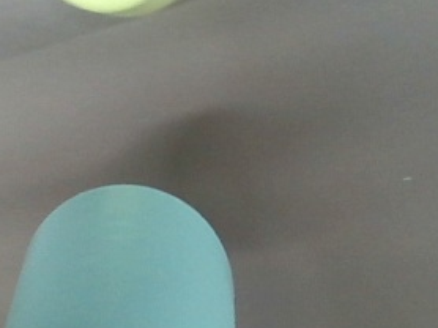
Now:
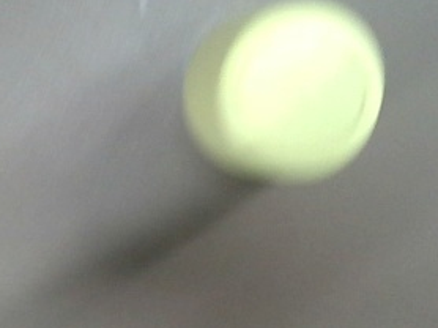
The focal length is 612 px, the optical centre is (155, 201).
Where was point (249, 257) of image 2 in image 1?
[78, 83]
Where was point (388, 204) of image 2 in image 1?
[213, 75]
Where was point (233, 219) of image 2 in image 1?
[72, 43]
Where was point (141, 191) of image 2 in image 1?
out of view
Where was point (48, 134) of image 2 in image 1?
out of view
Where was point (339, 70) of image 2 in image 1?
out of view
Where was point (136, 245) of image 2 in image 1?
out of view
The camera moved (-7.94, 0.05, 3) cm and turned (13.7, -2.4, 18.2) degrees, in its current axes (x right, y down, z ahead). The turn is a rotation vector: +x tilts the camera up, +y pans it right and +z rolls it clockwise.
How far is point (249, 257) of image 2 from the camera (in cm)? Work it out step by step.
In image 1: (78, 83)
Lens distortion: small
Without the rotation = (78, 83) rotated by (-13.7, 2.4, -18.2) degrees = (95, 254)
Parallax in x = 95 - 249 = -154 px
Pixels from centre = 95 - 155 = -60 px
Depth = (focal length × move right - pixels from centre × move ahead) / parallax = (612 × (-7.94) - (-60) × 3) / (-154) = (-4859.28 - (-180)) / (-154) = -4679.28 / (-154) = 30.4 cm
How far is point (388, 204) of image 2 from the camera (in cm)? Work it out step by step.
In image 1: (213, 75)
Lens distortion: small
Without the rotation = (213, 75) rotated by (-13.7, 2.4, -18.2) degrees = (218, 205)
Parallax in x = 218 - 388 = -170 px
Pixels from centre = 218 - 155 = 63 px
Depth = (focal length × move right - pixels from centre × move ahead) / parallax = (612 × (-7.94) - 63 × 3) / (-170) = (-4859.28 - 189) / (-170) = -5048.28 / (-170) = 29.7 cm
